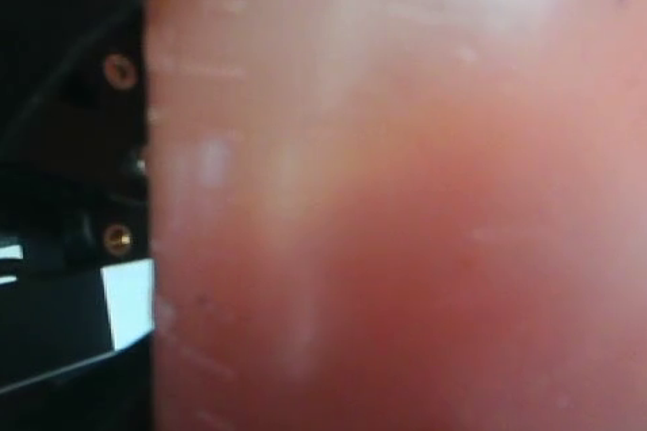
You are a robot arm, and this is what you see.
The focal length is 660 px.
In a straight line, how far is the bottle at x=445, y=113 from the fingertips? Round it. About 7 centimeters
